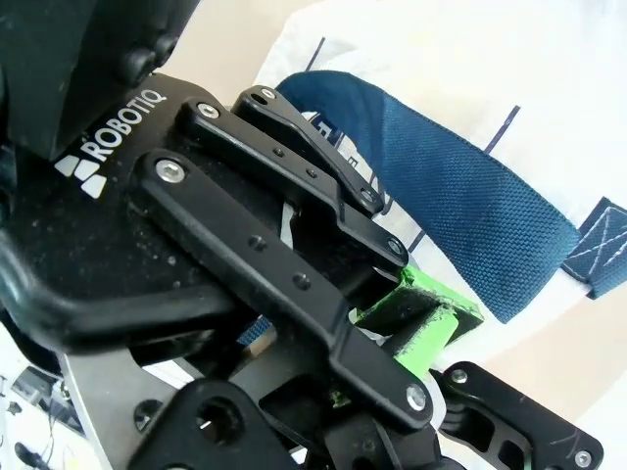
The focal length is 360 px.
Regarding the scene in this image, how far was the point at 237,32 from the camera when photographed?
30.5 centimetres

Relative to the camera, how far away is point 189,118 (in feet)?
0.286

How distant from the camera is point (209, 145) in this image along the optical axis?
9.1 cm

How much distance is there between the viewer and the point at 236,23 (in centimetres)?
30.1

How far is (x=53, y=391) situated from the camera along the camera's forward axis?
2.525 feet

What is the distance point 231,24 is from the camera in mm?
302

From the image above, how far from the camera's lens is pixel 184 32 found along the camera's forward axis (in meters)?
0.305

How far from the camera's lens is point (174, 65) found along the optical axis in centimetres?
31.9
